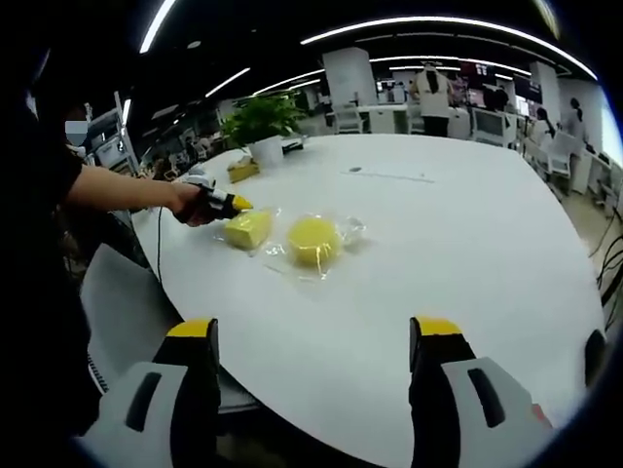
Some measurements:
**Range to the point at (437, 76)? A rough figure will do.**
Around 159 centimetres.

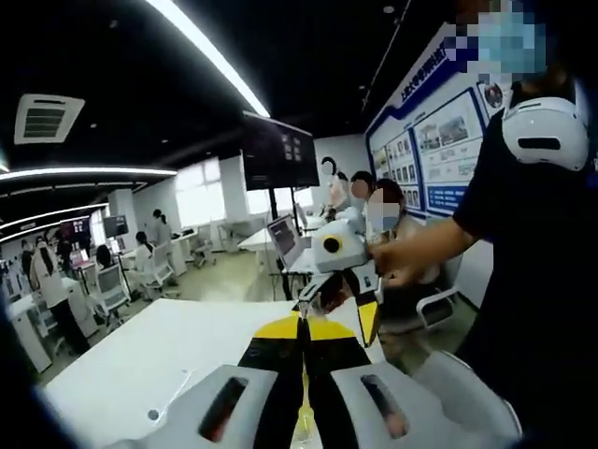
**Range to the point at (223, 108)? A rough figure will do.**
Around 272 centimetres.

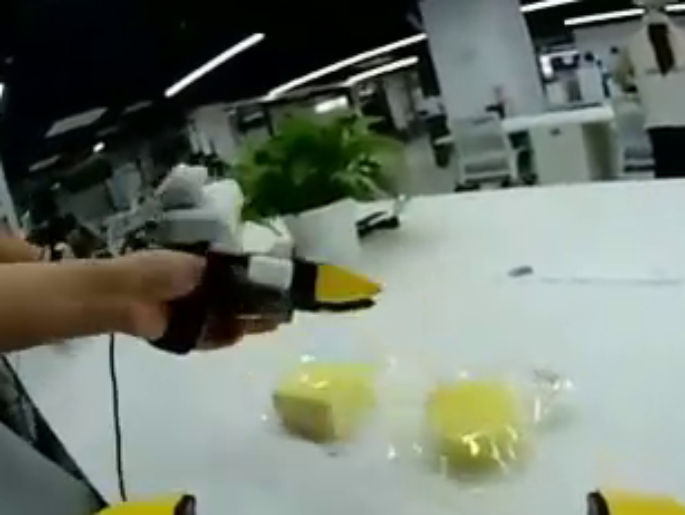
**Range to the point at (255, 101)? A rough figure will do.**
Around 542 centimetres.

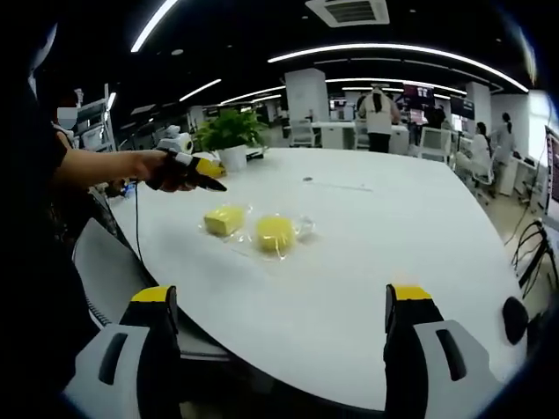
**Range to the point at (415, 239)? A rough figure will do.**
Around 32 centimetres.

